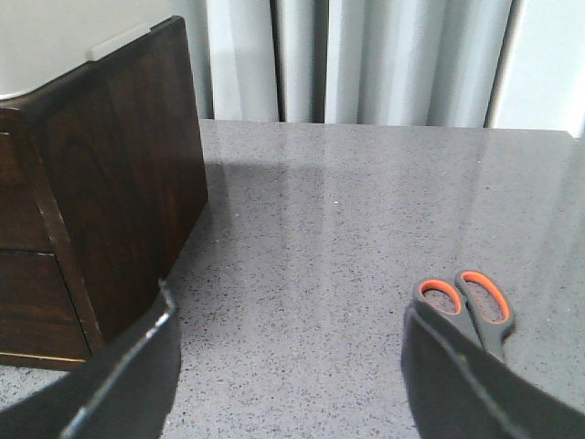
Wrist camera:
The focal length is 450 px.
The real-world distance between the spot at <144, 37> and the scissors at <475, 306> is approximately 35 centimetres.
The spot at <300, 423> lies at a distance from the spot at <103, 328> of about 15 centimetres.
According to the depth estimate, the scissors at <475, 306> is 38 centimetres from the camera.
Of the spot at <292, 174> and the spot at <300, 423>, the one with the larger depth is the spot at <292, 174>.
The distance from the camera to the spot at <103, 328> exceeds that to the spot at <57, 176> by 6 centimetres.
